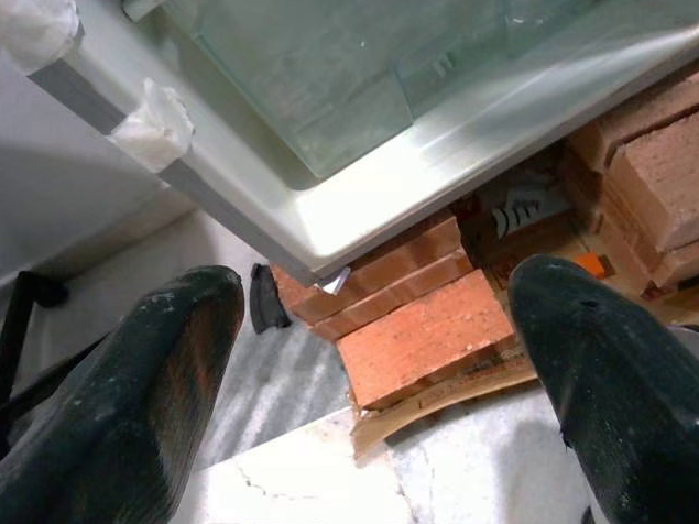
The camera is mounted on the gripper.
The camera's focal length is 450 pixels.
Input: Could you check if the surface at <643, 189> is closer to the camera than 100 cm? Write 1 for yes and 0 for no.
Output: 1
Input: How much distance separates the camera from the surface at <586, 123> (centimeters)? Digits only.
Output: 43.4
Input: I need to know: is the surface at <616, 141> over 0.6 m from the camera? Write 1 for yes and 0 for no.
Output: 0
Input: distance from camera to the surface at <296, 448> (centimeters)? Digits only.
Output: 70.3
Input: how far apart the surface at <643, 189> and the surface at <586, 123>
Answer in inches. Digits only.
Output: 3.3
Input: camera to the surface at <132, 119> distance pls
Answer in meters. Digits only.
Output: 0.269
